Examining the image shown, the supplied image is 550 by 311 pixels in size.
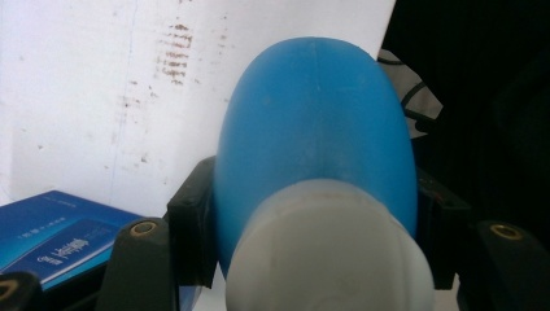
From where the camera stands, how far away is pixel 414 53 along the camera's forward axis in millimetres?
490

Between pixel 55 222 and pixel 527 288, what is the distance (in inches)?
16.76

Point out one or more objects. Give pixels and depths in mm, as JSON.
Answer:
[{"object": "blue box", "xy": [59, 239], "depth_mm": 308}, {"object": "blue bottle", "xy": [318, 117], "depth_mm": 67}]

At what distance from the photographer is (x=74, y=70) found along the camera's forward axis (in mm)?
374

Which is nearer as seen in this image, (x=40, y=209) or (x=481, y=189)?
(x=40, y=209)

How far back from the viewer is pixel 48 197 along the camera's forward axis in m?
0.386

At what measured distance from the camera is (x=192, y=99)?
36.5 cm

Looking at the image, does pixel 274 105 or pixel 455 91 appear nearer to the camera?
pixel 274 105

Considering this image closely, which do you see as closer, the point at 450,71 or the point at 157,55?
the point at 157,55

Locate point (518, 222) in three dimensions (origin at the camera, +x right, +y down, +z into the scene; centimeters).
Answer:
(33.4, 9.1, 38.4)

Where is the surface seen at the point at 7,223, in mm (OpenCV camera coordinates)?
(-299, 75, 312)

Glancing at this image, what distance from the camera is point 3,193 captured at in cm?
42.3

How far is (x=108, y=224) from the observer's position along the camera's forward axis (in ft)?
1.179

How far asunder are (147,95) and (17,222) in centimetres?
20.6

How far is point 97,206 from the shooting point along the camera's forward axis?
398 millimetres

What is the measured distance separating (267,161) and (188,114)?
12.91 inches

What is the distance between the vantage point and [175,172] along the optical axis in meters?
0.388

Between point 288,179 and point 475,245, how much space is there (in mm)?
46
